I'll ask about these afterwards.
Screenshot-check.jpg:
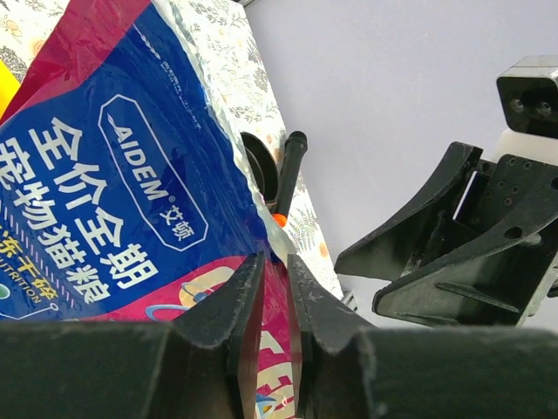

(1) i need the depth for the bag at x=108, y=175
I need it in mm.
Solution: 174 mm
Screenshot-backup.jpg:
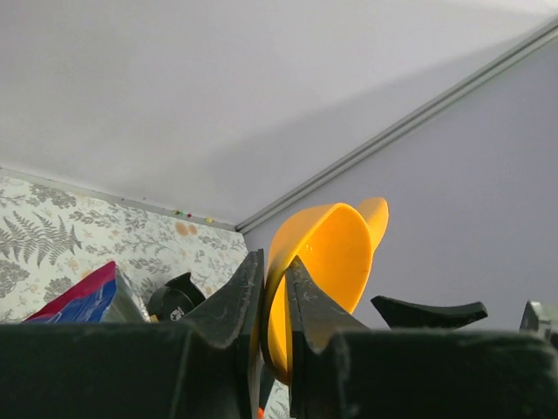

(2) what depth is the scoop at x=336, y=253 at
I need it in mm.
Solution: 179 mm
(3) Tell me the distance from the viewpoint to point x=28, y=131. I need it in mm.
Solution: 587 mm
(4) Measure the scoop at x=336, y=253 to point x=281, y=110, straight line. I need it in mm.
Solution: 618 mm
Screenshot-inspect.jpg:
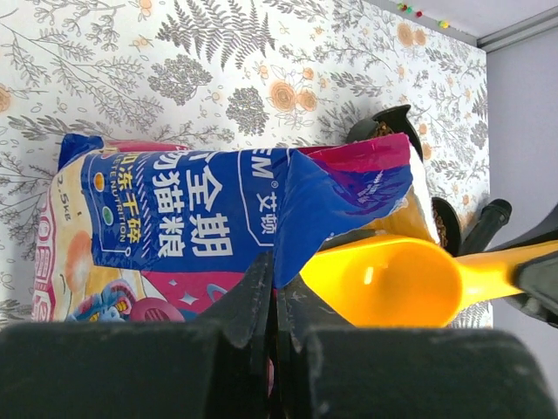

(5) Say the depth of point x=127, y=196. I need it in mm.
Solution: 202 mm
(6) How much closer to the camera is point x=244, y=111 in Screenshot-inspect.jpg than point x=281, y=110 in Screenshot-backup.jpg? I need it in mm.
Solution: 284 mm
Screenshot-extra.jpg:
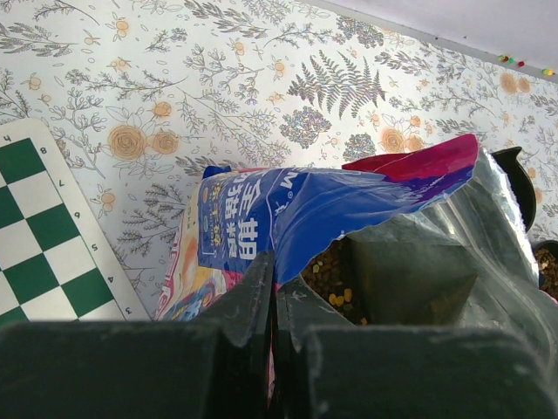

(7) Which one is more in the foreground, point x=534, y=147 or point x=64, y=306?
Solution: point x=64, y=306
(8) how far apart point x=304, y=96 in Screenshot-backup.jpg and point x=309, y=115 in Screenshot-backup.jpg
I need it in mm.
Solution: 66 mm
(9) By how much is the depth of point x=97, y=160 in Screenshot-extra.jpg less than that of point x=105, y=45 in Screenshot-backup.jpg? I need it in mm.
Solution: 109 mm
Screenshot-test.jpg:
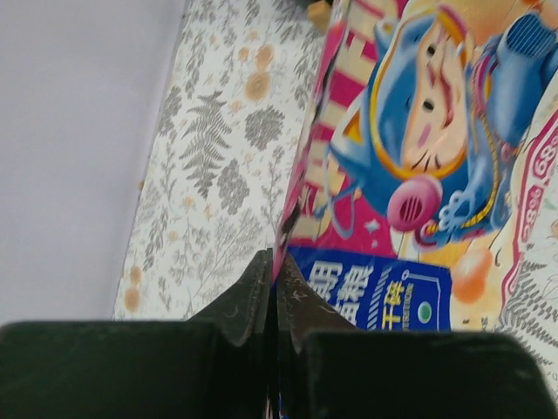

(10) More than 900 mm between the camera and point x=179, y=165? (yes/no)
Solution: no
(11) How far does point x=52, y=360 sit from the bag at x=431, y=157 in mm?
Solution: 186 mm
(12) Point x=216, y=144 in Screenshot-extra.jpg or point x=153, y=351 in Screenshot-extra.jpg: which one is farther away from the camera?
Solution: point x=216, y=144 in Screenshot-extra.jpg
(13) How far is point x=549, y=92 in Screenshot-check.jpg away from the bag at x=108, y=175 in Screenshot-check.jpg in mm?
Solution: 235 mm
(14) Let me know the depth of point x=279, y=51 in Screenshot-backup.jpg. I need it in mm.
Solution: 624 mm
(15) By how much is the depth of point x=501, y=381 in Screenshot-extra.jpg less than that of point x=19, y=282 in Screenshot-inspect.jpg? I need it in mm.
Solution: 311 mm
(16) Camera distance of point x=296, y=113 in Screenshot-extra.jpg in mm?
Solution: 496 mm
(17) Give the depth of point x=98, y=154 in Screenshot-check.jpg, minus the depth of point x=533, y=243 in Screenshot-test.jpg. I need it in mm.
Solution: -155 mm
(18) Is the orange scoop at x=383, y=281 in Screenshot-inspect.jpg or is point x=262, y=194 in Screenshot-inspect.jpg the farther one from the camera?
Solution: the orange scoop at x=383, y=281 in Screenshot-inspect.jpg
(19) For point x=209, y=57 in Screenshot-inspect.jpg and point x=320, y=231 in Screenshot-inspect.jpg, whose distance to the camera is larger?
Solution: point x=209, y=57 in Screenshot-inspect.jpg
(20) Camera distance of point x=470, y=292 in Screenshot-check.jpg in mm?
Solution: 200 mm
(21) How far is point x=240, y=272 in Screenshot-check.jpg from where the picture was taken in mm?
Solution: 117 mm
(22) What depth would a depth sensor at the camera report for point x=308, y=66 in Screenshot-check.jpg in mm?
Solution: 831 mm
